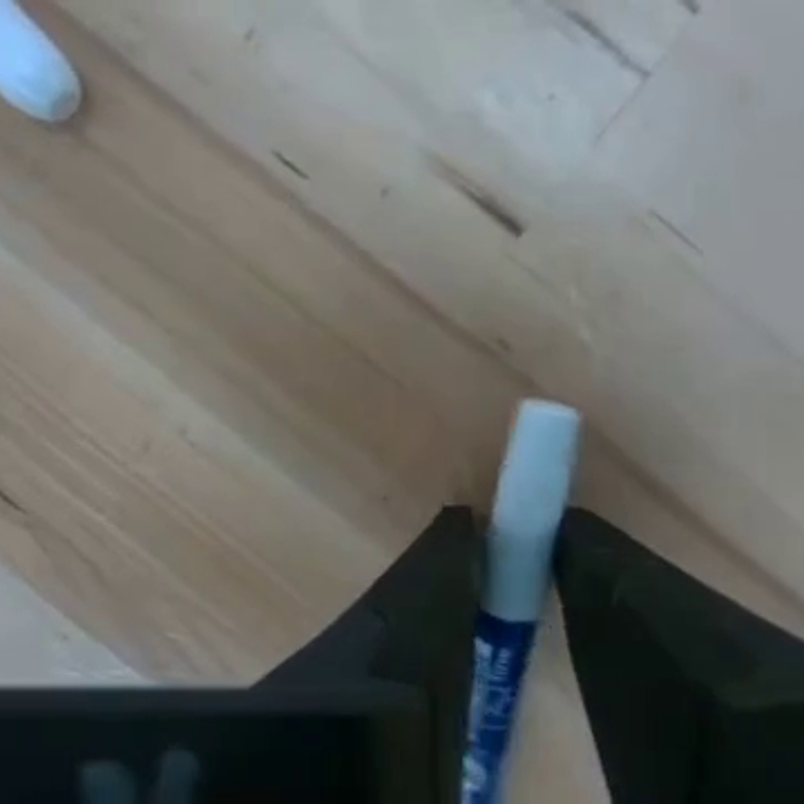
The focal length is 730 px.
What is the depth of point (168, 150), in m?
0.090
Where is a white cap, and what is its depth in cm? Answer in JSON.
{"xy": [537, 472], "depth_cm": 9.0}
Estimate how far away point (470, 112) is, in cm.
8.7
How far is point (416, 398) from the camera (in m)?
0.094
